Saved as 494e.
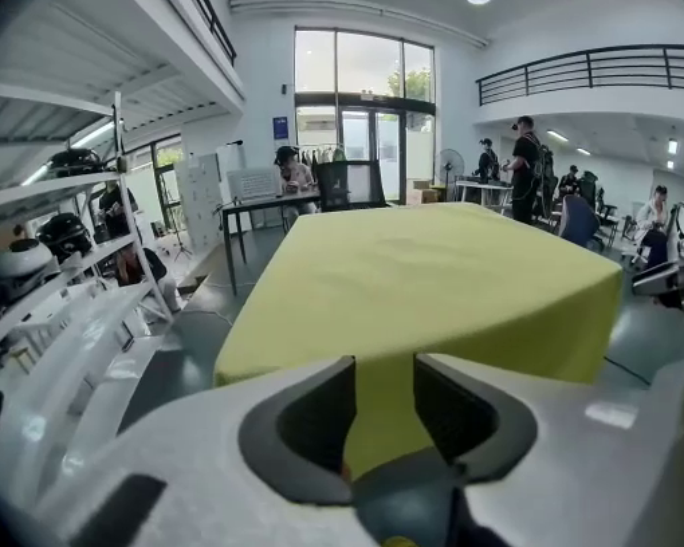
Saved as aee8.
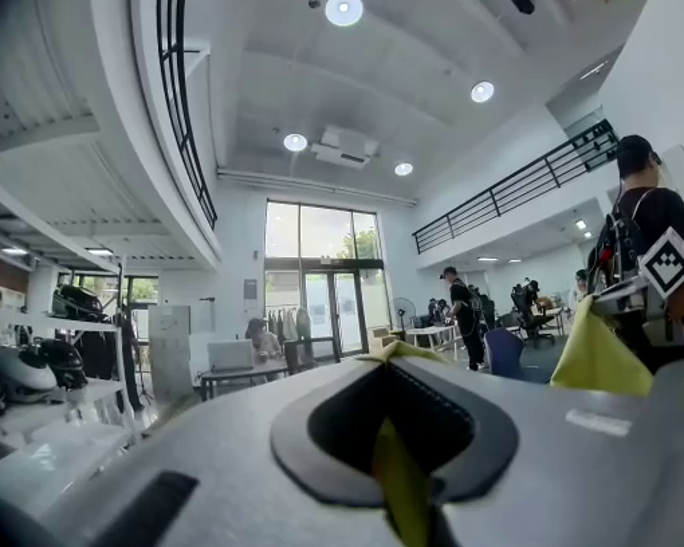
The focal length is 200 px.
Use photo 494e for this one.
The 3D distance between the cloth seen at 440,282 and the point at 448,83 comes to 5.9m.
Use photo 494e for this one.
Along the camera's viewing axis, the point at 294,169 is 2.0m out.
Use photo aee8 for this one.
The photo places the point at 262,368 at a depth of 1.9m.
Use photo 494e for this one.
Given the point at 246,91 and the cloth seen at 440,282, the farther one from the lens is the point at 246,91.
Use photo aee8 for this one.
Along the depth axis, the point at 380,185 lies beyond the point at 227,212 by 1.6m.
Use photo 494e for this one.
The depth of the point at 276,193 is 1.6m.
